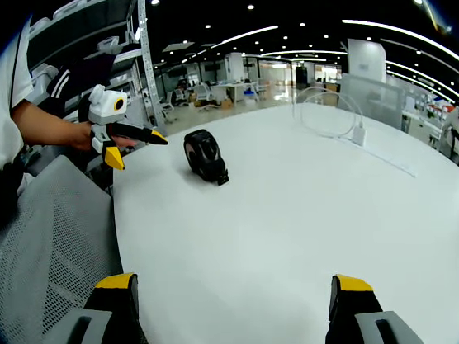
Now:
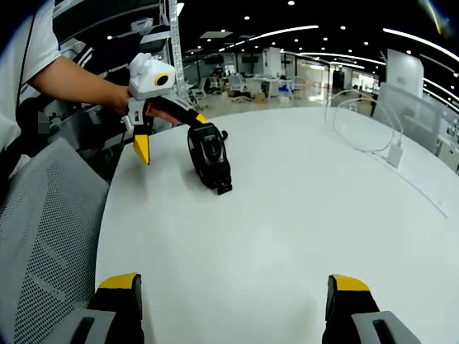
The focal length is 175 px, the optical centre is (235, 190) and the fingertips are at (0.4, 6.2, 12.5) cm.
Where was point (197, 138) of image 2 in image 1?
[195, 142]
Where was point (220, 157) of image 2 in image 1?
[215, 156]
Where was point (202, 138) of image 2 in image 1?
[200, 141]
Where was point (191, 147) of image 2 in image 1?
[190, 150]
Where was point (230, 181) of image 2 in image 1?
[227, 173]
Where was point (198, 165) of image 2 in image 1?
[197, 164]
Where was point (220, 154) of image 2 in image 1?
[215, 153]
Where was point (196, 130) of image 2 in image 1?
[193, 136]
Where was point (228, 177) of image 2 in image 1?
[224, 171]
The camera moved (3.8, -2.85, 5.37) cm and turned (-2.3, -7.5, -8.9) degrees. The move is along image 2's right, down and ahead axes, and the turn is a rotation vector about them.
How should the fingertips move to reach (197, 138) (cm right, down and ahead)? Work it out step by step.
Match in image 1: (195, 142)
Lens distortion: small
With the camera's turn undone = (195, 142) rotated by (2.3, 7.5, 8.9) degrees = (226, 131)
Disparity in x = 226 - 197 = 29 px
Pixels from centre = 226 - 235 = -9 px
Depth = (focal length × move right - pixels from centre × move ahead) / disparity = (175 × 3.8 - (-9) × 5.37) / 29 = (665 - (-48.33)) / 29 = 713.33 / 29 = 24.6 cm
Right of the camera ≈ -5.6 cm
Down from the camera ≈ -7.7 cm
From the fingertips = (right, down, depth) - fingertips = (-5.6, -7.7, 24.6) - (0.4, 6.2, 12.5) = (-6.0, -13.9, 12.1) cm
If I closed now, would that point be between the fingertips? no
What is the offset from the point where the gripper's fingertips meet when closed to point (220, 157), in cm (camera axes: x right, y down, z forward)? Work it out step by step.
Match in image 1: (215, 156)
Lens distortion: small
With the camera's turn undone = (215, 156) rotated by (2.3, 7.5, 8.9) degrees = (244, 148)
Disparity in x = 244 - 220 = 24 px
Pixels from centre = 244 - 235 = 9 px
Depth = (focal length × move right - pixels from centre × move ahead) / disparity = (175 × 3.8 - 9 × 5.37) / 24 = (665 - 48.33) / 24 = 616.67 / 24 = 25.7 cm
Right of the camera = (x - centre x) × depth / focal length = (220 - 235) × 25.7 / 175 = -2.2 cm
Down from the camera = (y - centre y) × depth / focal length = (157 - 190) × 25.7 / 175 = -4.8 cm
From the fingertips = (right, down, depth) - fingertips = (-2.2, -4.8, 25.7) - (0.4, 6.2, 12.5) = (-2.6, -11.0, 13.2) cm
If I closed now, would that point be between the fingertips? no
